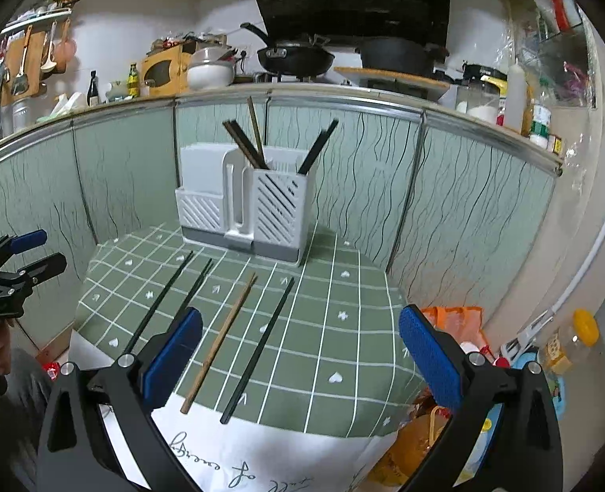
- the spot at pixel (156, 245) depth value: 43 centimeters
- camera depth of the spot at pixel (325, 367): 26 centimeters
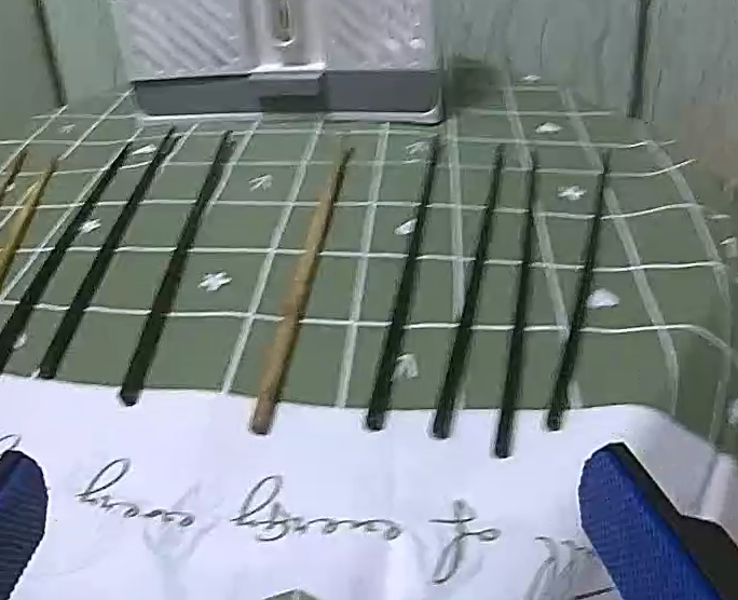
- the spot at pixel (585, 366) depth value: 28 centimeters
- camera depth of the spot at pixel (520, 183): 40 centimeters
